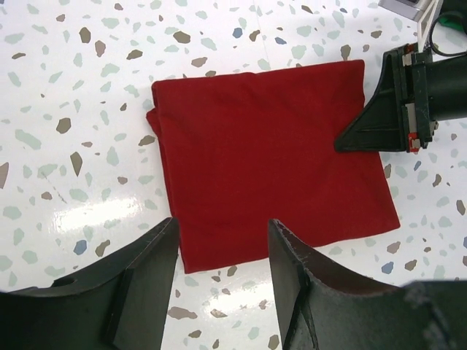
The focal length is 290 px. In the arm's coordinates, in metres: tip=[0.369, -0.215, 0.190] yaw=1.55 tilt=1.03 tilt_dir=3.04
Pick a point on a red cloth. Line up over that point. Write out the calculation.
Red cloth: at (250, 158)
Going straight down, the gripper lands at: (209, 227)
Error right in the picture ≈ 0.045 m
Error up in the picture ≈ 0.077 m
Picture right, in the arm's axes = (cos(yaw), sin(yaw)) = (cos(1.55), sin(1.55)) = (0.021, 1.000)
Picture up, in the arm's axes = (-sin(yaw), cos(yaw)) = (-1.000, 0.021)
Move = error right × picture right + error up × picture up = 0.045 × (0.021, 1.000) + 0.077 × (-1.000, 0.021) = (-0.076, 0.047) m
Target = tip + move = (0.369, -0.215) + (-0.076, 0.047) = (0.293, -0.168) m
Length of the move = √((-0.076)² + 0.047²) = 0.089 m
Lined up to begin with (within 0.02 m)? 0.089 ≥ 0.02, so no
